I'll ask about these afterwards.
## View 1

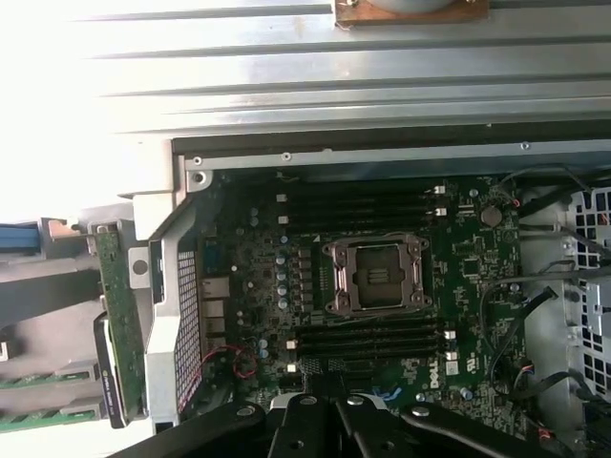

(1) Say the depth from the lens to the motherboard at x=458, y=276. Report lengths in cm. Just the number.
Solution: 36.4
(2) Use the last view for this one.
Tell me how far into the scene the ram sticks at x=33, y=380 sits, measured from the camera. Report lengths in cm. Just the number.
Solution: 35.4
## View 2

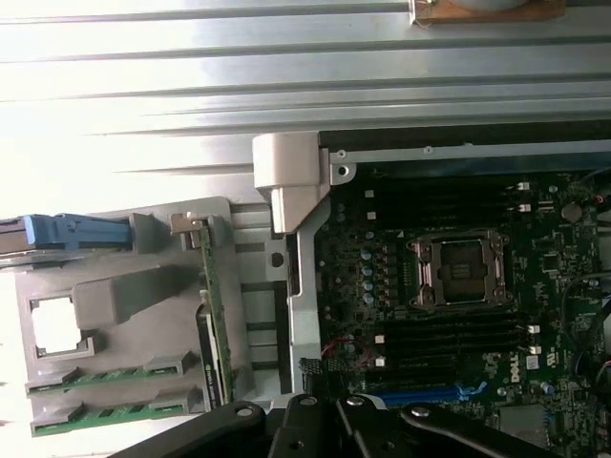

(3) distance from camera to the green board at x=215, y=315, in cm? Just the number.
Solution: 30.0
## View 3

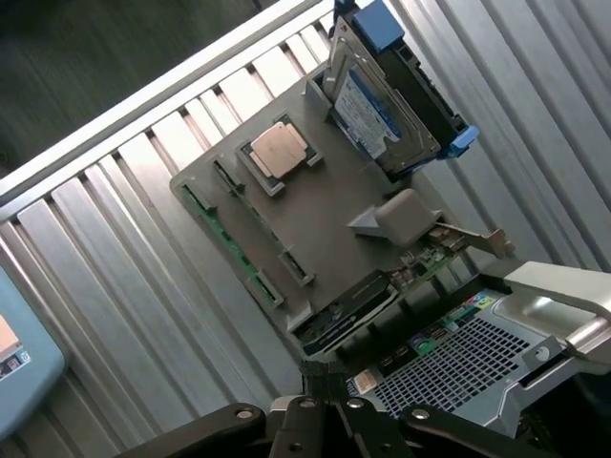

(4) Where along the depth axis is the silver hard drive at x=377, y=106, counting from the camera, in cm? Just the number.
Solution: 25.6
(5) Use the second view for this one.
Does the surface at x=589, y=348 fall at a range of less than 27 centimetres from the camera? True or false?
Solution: false
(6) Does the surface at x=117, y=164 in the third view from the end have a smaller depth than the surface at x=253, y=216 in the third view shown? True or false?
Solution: true
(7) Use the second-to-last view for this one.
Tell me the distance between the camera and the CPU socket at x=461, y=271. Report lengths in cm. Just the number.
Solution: 36.1
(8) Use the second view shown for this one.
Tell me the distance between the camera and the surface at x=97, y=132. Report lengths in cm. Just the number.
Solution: 37.8
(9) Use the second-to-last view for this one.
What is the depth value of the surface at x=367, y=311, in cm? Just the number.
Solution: 36.2
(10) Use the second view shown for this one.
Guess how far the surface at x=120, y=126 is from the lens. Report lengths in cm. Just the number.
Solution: 37.9
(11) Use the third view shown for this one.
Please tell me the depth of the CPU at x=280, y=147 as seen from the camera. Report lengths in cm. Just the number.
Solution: 35.4
